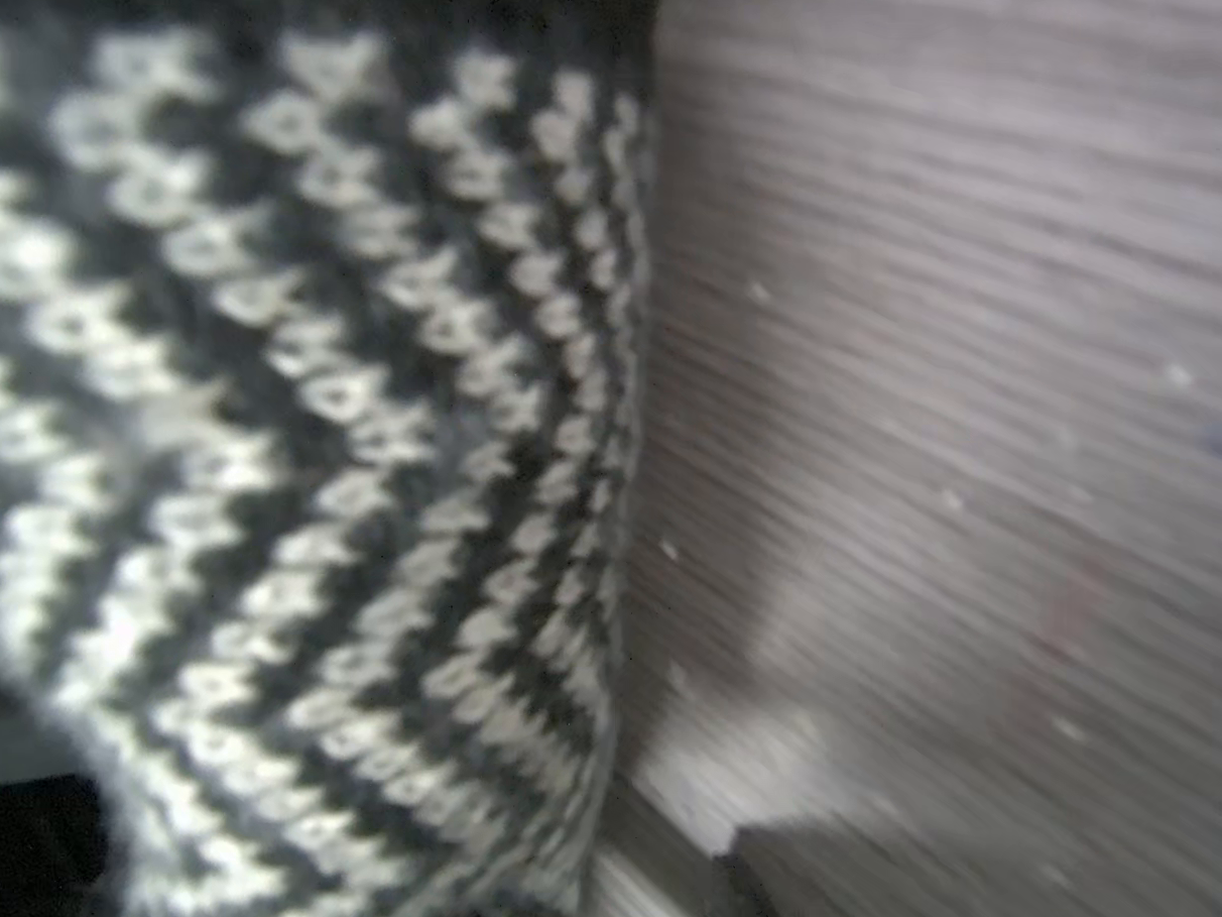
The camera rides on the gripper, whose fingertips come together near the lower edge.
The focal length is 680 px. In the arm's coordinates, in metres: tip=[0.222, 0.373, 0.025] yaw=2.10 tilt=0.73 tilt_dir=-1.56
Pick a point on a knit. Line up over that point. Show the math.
Knit: at (311, 439)
Where the gripper would land: (612, 886)
Error right in the picture ≈ 0.003 m
Error up in the picture ≈ 0.059 m
Picture right, in the arm's axes = (cos(yaw), sin(yaw)) = (cos(2.10), sin(2.10)) = (-0.505, 0.863)
Picture up, in the arm's axes = (-sin(yaw), cos(yaw)) = (-0.863, -0.505)
Move = error right * picture right + error up * picture up = 0.003 * (-0.505, 0.863) + 0.059 * (-0.863, -0.505) = (-0.052, -0.027) m
Target = tip + move = (0.222, 0.373) + (-0.052, -0.027) = (0.170, 0.346) m
Distance to move = sqrt((-0.052)^2 + (-0.027)^2) = 0.059 m
Lined up before the move (within 0.02 m)? 0.059 >= 0.02, so no
